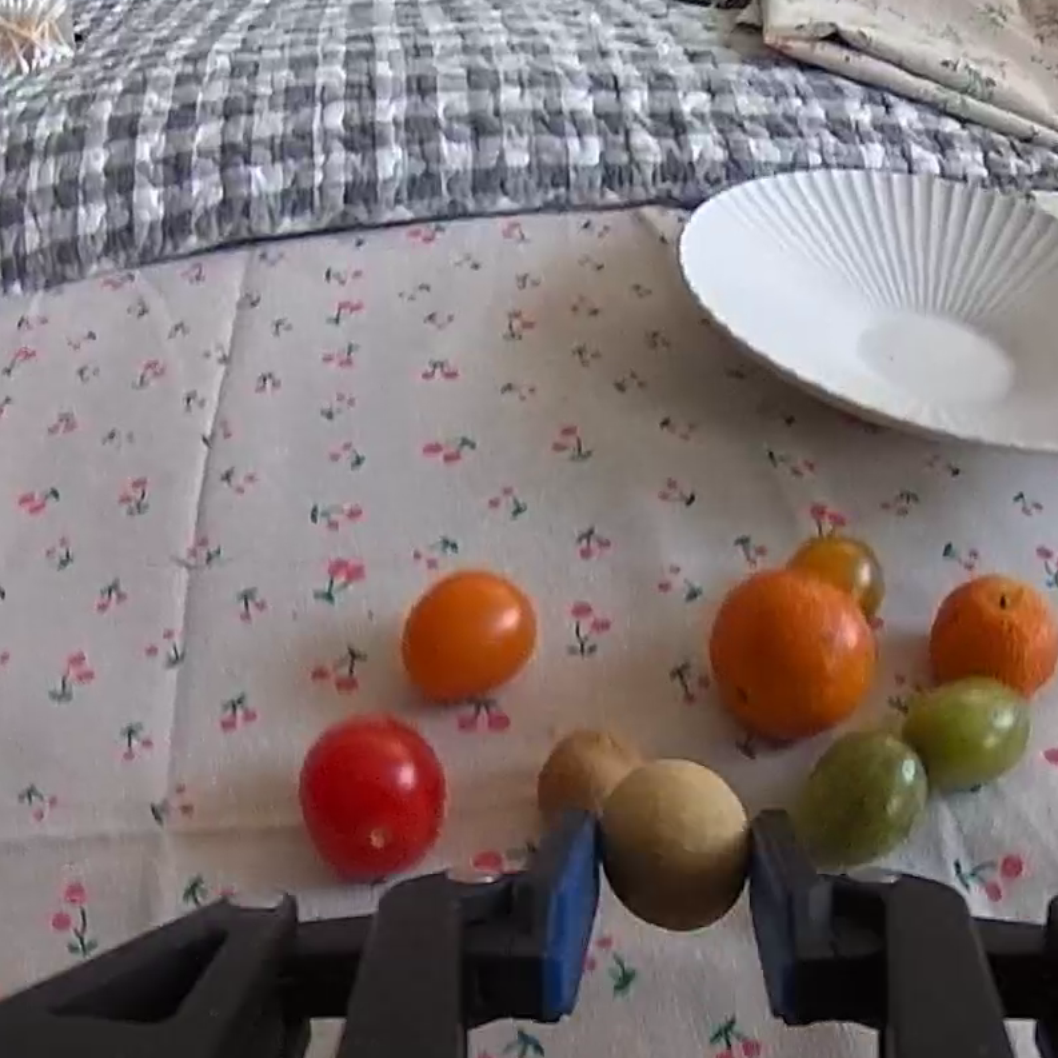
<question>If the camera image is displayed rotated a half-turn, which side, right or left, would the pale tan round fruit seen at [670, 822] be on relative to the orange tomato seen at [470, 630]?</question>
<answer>left</answer>
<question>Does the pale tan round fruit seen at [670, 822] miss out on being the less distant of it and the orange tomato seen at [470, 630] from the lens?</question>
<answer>no</answer>
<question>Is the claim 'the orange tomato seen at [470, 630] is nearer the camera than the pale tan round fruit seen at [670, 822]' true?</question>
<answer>no</answer>
